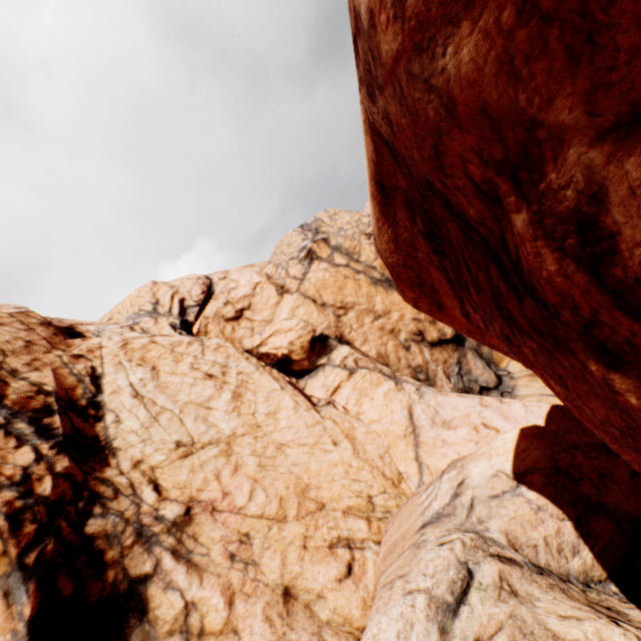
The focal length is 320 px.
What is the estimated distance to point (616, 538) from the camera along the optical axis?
8031 mm

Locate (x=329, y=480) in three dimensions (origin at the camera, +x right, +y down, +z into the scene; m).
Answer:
(0.36, 6.79, 13.62)

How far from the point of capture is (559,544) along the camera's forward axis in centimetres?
798

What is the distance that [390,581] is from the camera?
7914mm

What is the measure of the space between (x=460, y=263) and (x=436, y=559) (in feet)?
24.8

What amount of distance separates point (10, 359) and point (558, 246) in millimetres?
18714

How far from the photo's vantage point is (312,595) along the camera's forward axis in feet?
32.2

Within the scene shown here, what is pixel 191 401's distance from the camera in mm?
16297

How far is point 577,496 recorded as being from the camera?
327 inches

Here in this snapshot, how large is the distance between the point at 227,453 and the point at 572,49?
51.2 feet

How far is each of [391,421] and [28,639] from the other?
13.7 meters

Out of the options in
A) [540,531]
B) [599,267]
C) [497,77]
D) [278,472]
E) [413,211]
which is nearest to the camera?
[497,77]

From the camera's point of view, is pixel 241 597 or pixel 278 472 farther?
pixel 278 472

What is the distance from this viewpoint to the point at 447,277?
13.5 feet

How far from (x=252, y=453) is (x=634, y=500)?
12.8 metres

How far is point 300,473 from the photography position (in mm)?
13820

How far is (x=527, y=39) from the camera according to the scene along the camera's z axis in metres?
1.30

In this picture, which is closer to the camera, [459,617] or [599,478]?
[459,617]

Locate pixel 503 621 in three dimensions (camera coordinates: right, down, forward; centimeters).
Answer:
(375, 617, 657)

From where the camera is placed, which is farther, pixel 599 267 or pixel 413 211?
pixel 413 211

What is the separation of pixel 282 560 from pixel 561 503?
847 cm

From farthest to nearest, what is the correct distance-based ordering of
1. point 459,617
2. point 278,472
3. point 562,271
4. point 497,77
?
point 278,472
point 459,617
point 562,271
point 497,77

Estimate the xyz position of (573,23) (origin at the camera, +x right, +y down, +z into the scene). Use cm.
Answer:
(91, -107, 116)
